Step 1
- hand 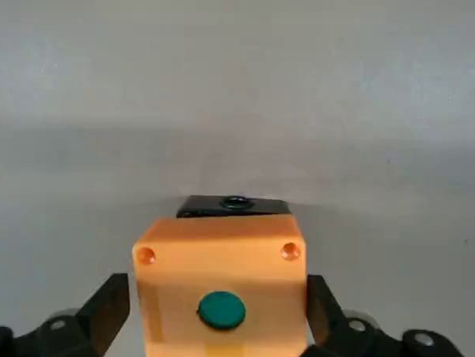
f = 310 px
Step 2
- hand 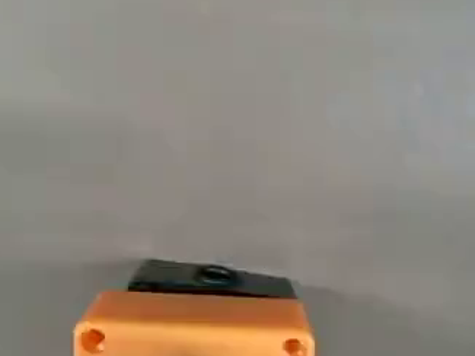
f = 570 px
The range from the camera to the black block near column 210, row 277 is 9.3 inches.
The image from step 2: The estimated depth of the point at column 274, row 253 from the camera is 10.0 inches.
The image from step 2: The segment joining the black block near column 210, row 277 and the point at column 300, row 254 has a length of 1.8 inches.
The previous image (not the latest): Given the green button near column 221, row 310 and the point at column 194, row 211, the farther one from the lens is the point at column 194, row 211.
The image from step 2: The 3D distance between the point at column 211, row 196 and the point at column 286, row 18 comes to 3.2 inches.
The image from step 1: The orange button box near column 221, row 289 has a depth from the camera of 5.2 inches.
